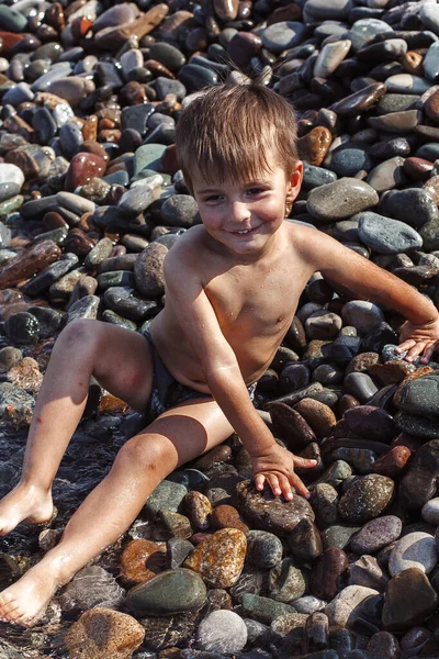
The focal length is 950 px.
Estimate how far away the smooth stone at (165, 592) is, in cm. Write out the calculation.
Edges: (125, 602), (205, 585)
True span ≈ 27.7 cm
Span in the image = √((205 − 125)² + (602 − 585)²) = 82 px
Depth = focal length × true span ÷ span in the image = 950 × 27.7 ÷ 82 = 320.9 cm
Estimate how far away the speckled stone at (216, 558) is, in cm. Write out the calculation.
Edges: (185, 560), (245, 560)
True span ≈ 21.0 cm
Span in the image = 245 − 185 = 60 px
Depth = focal length × true span ÷ span in the image = 950 × 21.0 ÷ 60 = 332.5 cm
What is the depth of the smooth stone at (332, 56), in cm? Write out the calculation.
Edges: (345, 39), (314, 77)
True span ≈ 31.3 cm
Span in the image = √((345 − 314)² + (77 − 39)²) = 49 px
Depth = focal length × true span ÷ span in the image = 950 × 31.3 ÷ 49 = 606.8 cm
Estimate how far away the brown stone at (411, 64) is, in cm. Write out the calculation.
Edges: (412, 50), (412, 74)
True span ≈ 14.1 cm
Span in the image = 74 − 50 = 24 px
Depth = focal length × true span ÷ span in the image = 950 × 14.1 ÷ 24 = 558.1 cm
